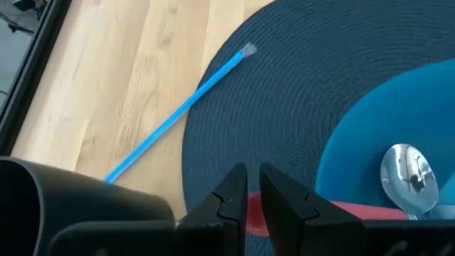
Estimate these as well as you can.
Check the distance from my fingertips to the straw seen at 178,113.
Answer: Roughly 151 mm.
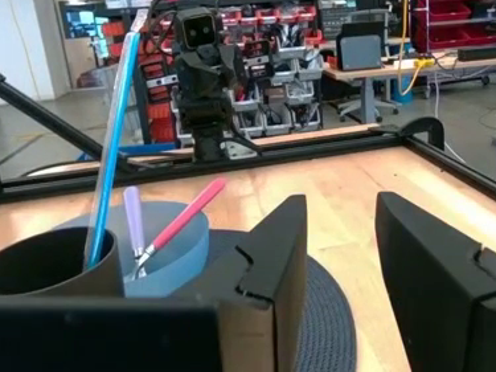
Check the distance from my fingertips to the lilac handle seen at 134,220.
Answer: Roughly 392 mm.
